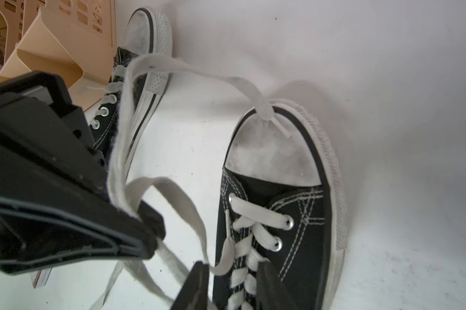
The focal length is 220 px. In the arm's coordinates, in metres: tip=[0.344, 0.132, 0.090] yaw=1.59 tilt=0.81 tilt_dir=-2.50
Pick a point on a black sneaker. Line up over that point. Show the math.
Black sneaker: pixel (283, 199)
Where the gripper would land: (272, 246)
Offset right in the image ≈ 0.009 m
Offset up in the image ≈ 0.028 m
Image right, in the arm's axes = (cos(yaw), sin(yaw)) = (cos(1.59), sin(1.59)) = (-0.019, 1.000)
Image up, in the arm's axes = (-sin(yaw), cos(yaw)) = (-1.000, -0.019)
Move = offset right × image right + offset up × image up = 0.009 × (-0.019, 1.000) + 0.028 × (-1.000, -0.019) = (-0.028, 0.008) m
Goal = tip + move = (0.344, 0.132) + (-0.028, 0.008) = (0.316, 0.140) m
Distance to move = √((-0.028)² + 0.008²) = 0.029 m
Lined up to begin with (within 0.02 m)? 0.029 ≥ 0.02, so no
